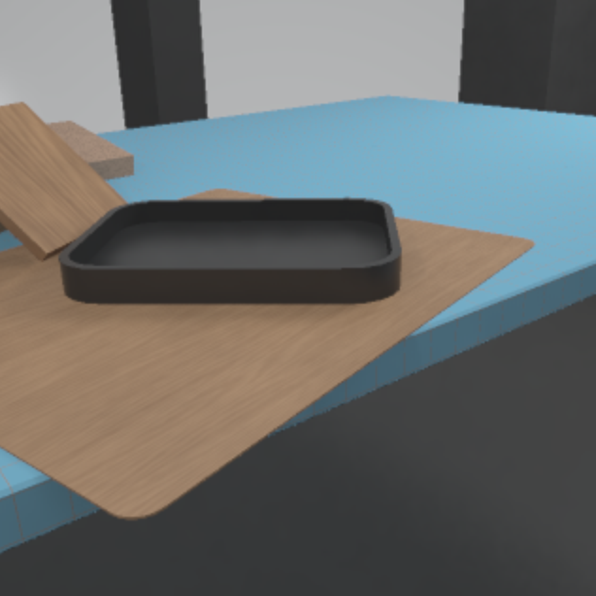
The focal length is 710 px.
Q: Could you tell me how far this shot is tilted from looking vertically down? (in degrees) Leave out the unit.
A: 68
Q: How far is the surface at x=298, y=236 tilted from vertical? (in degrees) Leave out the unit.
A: 90
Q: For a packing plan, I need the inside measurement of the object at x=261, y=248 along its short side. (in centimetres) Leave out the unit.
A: 16
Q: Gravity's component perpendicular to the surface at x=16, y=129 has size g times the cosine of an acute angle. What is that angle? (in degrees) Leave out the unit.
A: 42
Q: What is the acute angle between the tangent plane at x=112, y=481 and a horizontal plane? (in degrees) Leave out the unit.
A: 0
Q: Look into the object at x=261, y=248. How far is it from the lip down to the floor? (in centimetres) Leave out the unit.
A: 2
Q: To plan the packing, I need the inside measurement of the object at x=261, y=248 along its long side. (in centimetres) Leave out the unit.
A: 22
